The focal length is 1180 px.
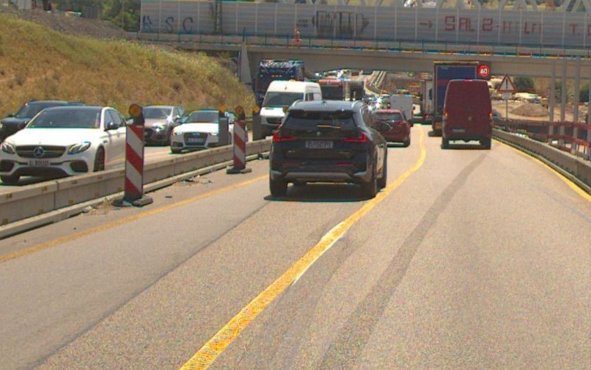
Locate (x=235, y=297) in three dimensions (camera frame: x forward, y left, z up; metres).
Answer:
(9.65, 0.47, -0.85)

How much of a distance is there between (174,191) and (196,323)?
12925 millimetres

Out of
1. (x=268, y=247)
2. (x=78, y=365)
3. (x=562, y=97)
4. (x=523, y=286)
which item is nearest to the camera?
(x=78, y=365)

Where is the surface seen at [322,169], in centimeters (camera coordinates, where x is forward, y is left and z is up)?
(1937, -44, 24)

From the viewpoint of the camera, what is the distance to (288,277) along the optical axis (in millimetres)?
10844

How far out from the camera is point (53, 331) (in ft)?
27.4

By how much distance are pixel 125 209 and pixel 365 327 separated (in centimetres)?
1010

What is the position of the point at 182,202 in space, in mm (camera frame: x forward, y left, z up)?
(19178, 1753, -251)

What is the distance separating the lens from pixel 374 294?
9861 millimetres

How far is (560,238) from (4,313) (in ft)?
23.7

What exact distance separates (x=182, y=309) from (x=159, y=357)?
170 centimetres

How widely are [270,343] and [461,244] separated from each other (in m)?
6.09

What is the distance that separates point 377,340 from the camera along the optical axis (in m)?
7.97

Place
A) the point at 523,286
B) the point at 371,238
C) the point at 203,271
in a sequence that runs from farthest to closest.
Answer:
the point at 371,238 → the point at 203,271 → the point at 523,286

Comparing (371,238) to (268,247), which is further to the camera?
(371,238)

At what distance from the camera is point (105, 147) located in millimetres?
24557

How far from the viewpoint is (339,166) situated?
19378 millimetres

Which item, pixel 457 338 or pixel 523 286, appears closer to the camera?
pixel 457 338

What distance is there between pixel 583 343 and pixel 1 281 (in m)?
5.36

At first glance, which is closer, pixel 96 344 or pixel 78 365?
pixel 78 365

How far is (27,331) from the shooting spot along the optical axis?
27.0ft

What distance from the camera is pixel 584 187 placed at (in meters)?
23.1

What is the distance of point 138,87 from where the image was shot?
7380 cm
